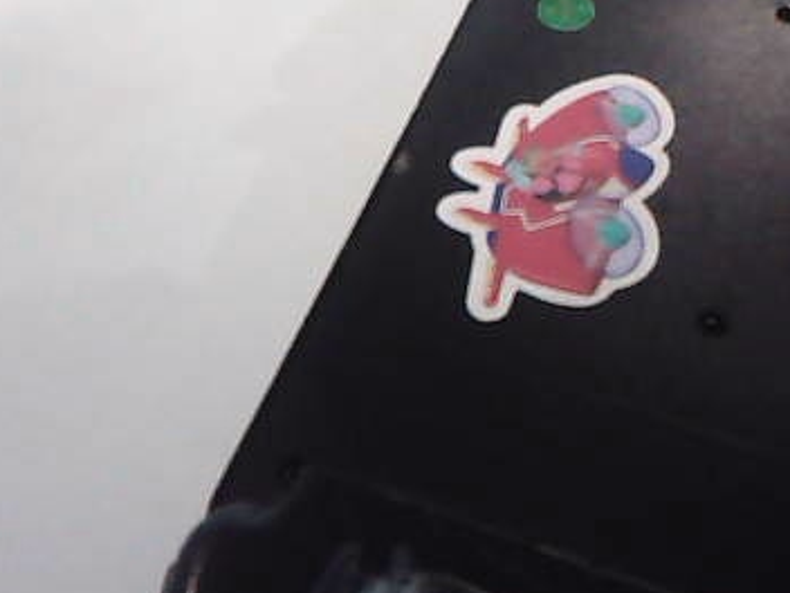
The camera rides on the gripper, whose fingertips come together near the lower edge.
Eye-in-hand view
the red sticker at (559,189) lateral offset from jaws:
right: 22 mm
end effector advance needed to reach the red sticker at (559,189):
73 mm
